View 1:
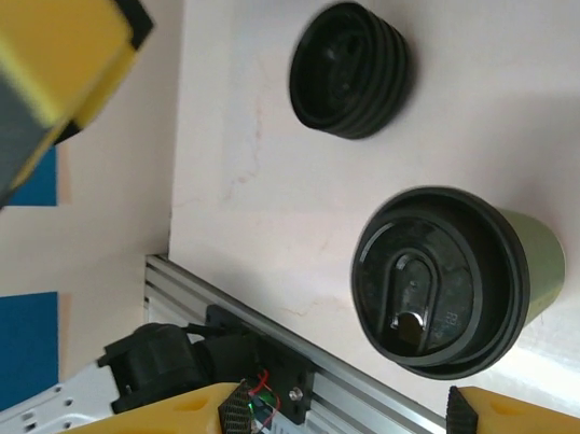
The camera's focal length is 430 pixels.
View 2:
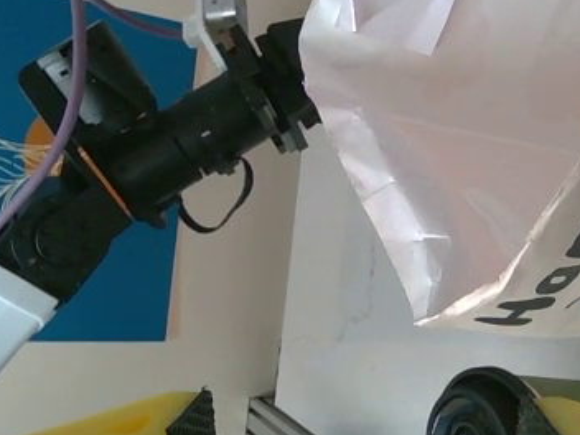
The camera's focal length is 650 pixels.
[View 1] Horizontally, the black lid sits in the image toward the right.
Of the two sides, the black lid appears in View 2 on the right.
